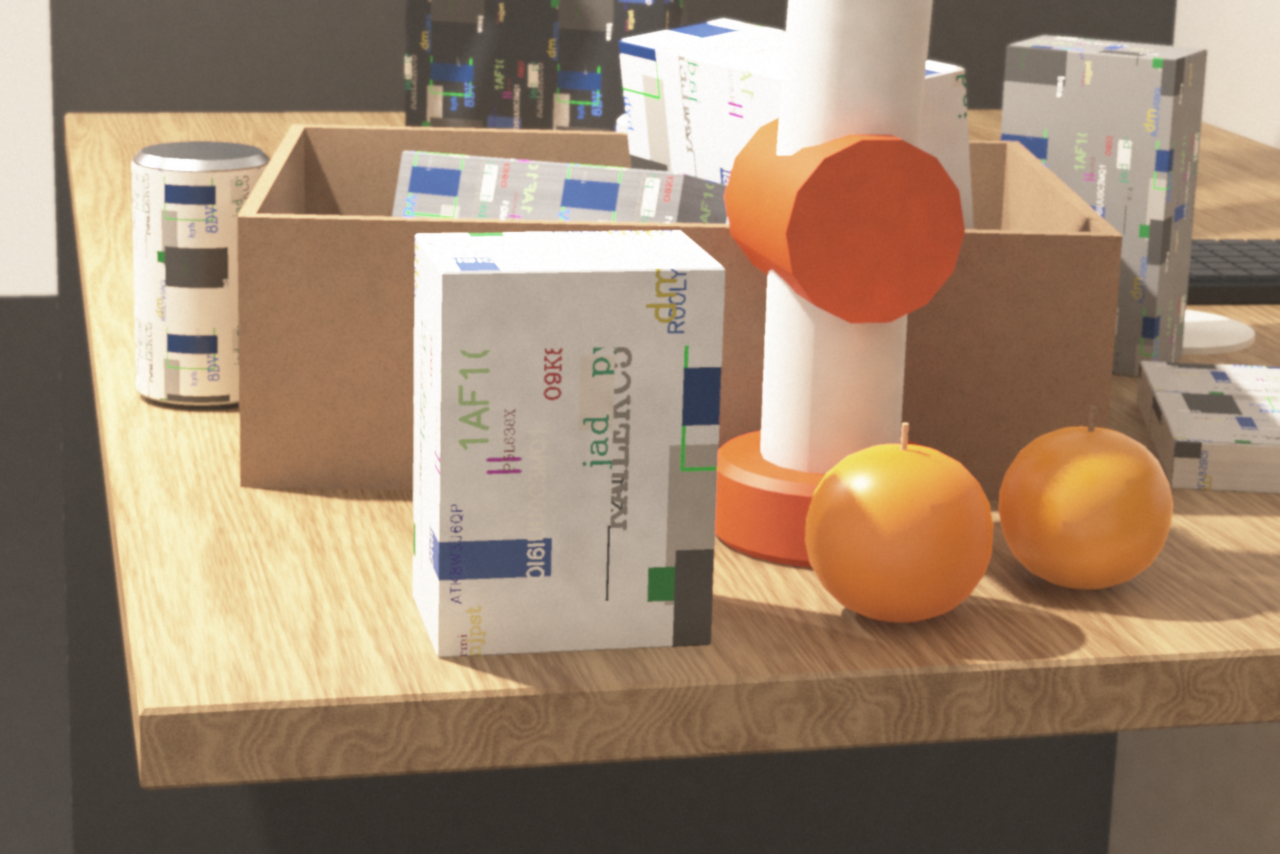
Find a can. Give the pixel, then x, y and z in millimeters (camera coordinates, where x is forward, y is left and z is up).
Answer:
(189,269), at (1263, 214, 75)

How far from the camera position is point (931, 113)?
116.7cm

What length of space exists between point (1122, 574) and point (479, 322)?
284 mm

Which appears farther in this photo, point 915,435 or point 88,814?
point 88,814

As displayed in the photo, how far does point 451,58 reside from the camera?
1706 mm

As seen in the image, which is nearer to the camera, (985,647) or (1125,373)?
(985,647)

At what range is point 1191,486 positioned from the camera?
1201mm

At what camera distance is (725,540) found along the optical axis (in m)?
1.095

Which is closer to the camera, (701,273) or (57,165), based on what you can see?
(701,273)

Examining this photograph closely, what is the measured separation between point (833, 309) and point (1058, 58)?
39.4 cm

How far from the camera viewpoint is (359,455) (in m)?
1.161

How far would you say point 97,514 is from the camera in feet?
7.475

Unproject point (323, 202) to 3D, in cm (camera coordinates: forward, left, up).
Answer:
(138.6, 16.5, 11.7)

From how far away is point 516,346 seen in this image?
36.86 inches

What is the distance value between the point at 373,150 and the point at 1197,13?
1.164m

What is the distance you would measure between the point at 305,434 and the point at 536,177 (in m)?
0.187

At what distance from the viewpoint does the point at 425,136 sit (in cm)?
137.9

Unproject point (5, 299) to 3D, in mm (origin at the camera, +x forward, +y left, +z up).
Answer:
(5716, 1364, 274)
